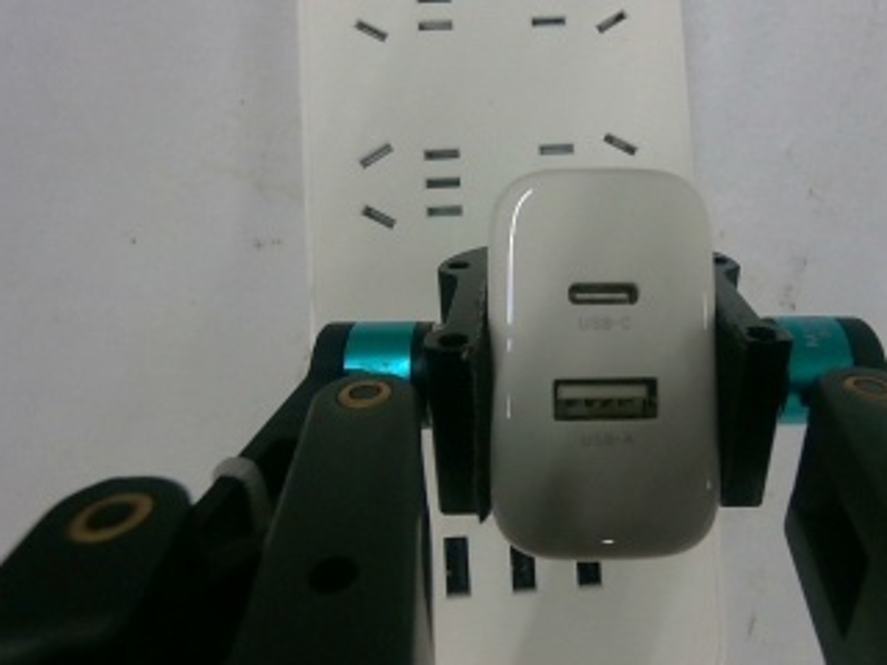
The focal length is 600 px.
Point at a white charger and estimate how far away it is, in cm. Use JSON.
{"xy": [602, 278], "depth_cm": 9.2}
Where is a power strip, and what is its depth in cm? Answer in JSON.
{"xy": [467, 92], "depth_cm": 13.2}
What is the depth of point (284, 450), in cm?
7.8
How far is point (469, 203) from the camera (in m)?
0.131
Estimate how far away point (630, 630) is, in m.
0.127
